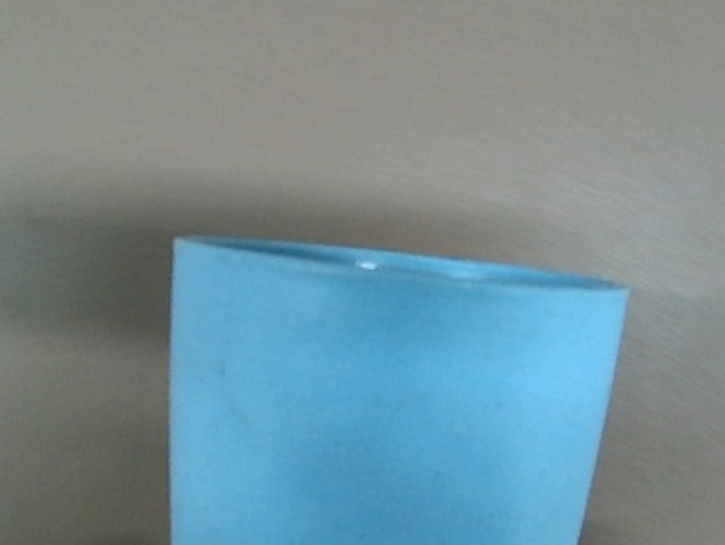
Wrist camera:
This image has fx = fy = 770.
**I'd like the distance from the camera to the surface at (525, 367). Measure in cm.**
9.6 cm

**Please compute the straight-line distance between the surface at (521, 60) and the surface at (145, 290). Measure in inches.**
4.1 in

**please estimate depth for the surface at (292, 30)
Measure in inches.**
7.3 in

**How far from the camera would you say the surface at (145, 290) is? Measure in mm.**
188 mm

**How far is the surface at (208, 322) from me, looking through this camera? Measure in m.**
0.104 m

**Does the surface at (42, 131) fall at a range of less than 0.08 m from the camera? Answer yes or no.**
no

